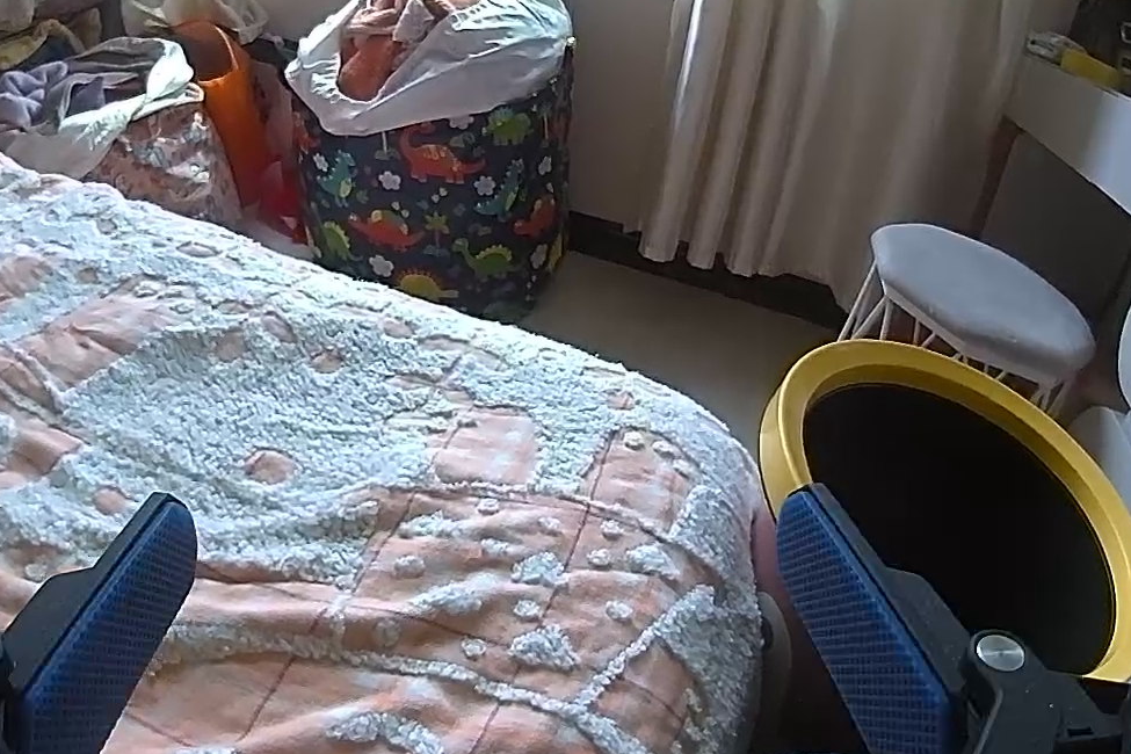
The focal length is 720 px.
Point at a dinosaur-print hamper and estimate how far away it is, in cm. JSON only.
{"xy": [449, 211], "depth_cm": 121.2}
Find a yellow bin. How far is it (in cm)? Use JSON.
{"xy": [964, 484], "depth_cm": 39.6}
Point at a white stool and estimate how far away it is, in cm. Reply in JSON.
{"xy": [977, 306], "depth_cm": 70.0}
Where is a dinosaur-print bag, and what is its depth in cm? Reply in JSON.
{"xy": [493, 50], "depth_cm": 108.0}
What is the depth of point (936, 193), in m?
1.170
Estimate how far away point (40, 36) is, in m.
1.369
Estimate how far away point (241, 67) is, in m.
1.497
